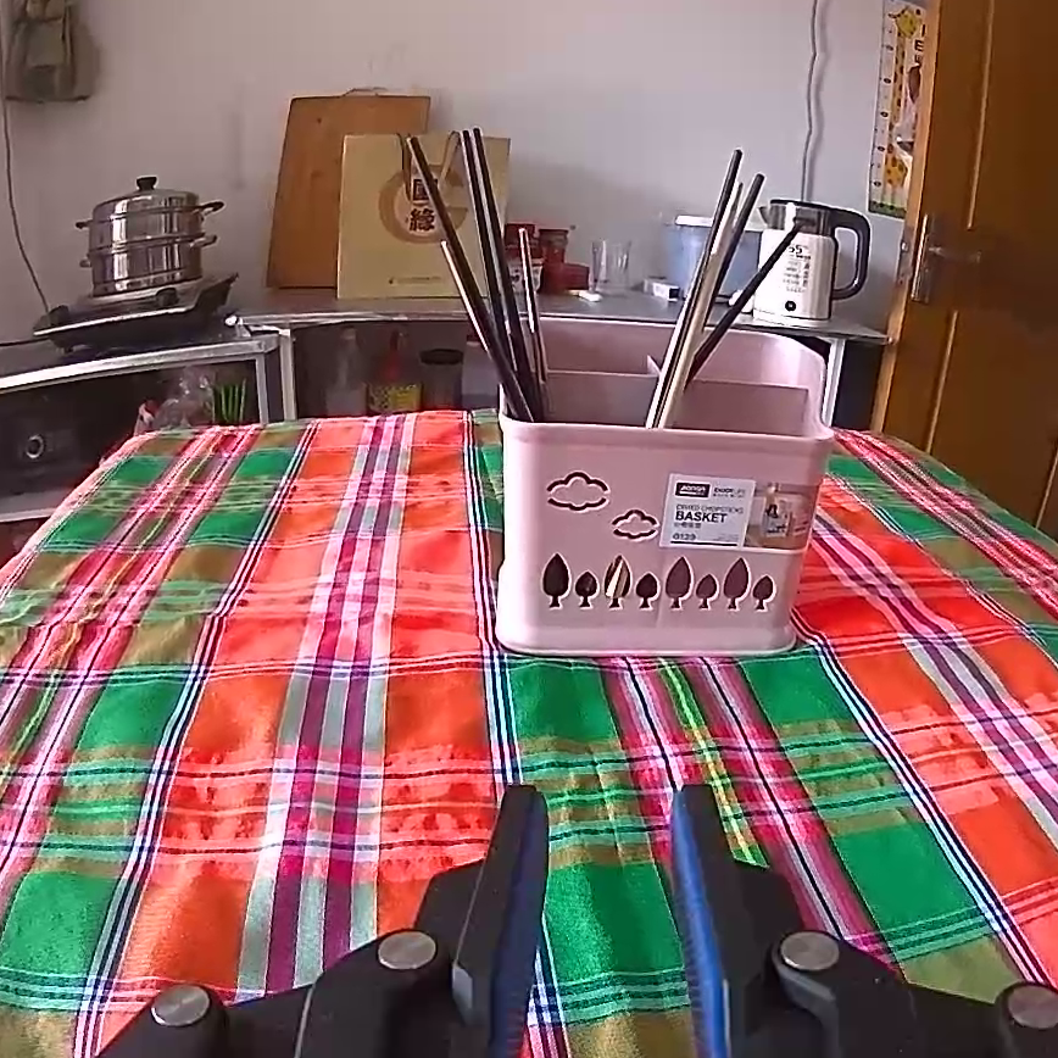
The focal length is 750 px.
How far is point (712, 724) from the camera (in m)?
0.308
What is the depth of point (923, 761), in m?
0.298
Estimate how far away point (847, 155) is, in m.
1.539
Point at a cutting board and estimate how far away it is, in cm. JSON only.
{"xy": [302, 257], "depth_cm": 135.8}
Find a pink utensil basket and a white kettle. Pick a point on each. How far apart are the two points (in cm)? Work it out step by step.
Pink utensil basket: pixel (640, 544), depth: about 33.0 cm
White kettle: pixel (803, 290), depth: about 124.7 cm
Difference in the image plane: about 64.8 cm
Depth difference = 124.7 - 33.0 = 91.7 cm
Total distance = sqrt(difference in the image plane^2 + depth difference^2) = sqrt(64.8^2 + 91.7^2) = 112.3 cm
